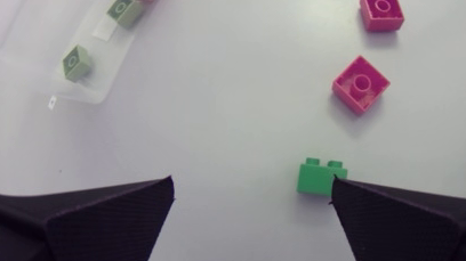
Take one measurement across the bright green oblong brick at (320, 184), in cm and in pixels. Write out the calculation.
Physical size ~ 2.0 cm
Edge pixels: (319, 196), (324, 165)
Size in pixels = sqrt((324 - 319)**2 + (196 - 165)**2) = 31 px
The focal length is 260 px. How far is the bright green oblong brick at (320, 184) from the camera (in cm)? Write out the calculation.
Distance = focal length * physical size / size in pixels = 260 * 2.0 / 31 = 16.8 cm
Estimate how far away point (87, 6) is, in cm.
18.3
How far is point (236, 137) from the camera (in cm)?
21.0
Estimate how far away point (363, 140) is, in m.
0.187
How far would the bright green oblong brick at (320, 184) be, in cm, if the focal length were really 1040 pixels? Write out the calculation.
Distance = focal length * physical size / size in pixels = 1040 * 2.0 / 31 = 67.1 cm
